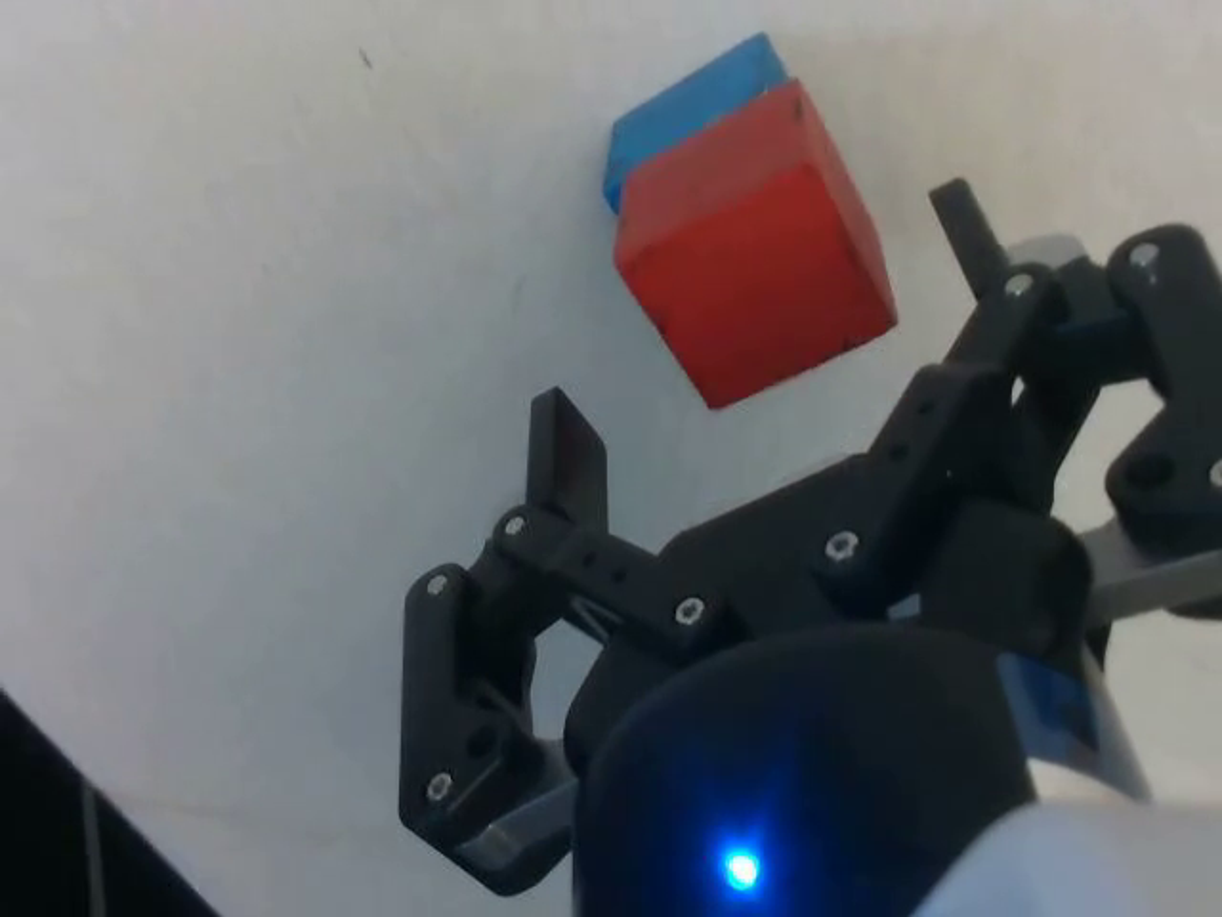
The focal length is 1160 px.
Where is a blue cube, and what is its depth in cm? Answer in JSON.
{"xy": [749, 67], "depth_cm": 30.7}
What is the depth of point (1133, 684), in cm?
47.5
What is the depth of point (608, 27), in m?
0.33
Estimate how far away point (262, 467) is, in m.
0.43
